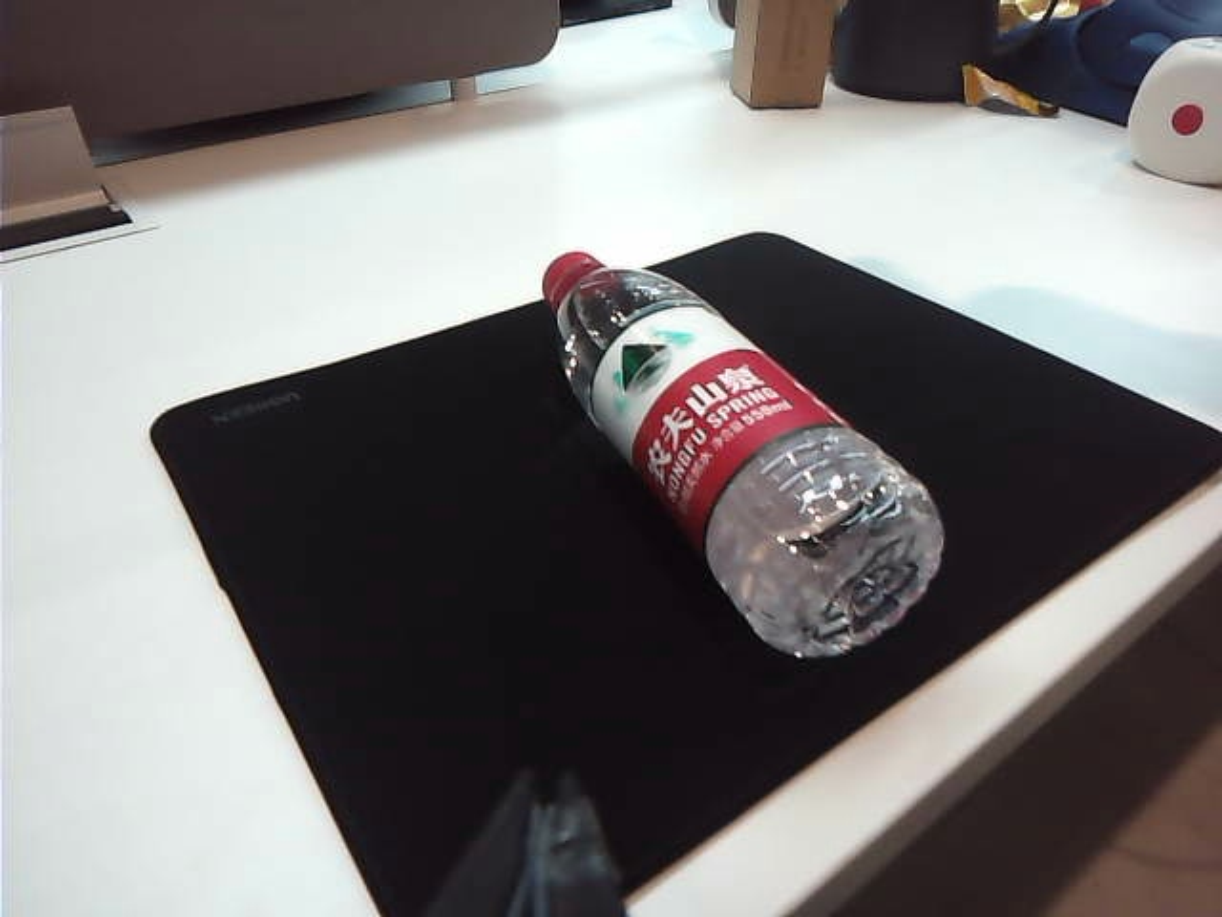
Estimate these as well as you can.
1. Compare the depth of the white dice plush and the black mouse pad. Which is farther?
Farther: the white dice plush
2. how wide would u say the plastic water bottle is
About 5.8 cm, judging by the image.
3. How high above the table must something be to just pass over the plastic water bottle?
It reaches 6.5 cm.
